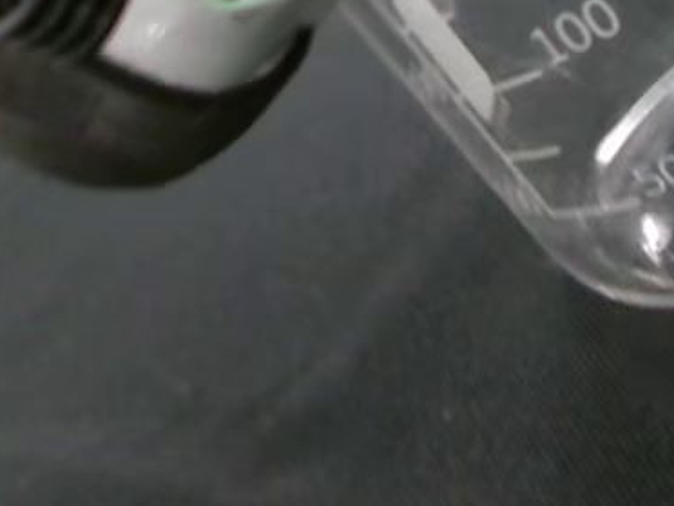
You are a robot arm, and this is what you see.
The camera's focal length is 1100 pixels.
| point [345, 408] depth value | 16 cm |
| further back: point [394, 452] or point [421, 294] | point [421, 294] |
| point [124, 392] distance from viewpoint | 21 cm |
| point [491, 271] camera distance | 16 cm |
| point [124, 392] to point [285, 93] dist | 11 cm |
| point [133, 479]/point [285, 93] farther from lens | point [285, 93] |
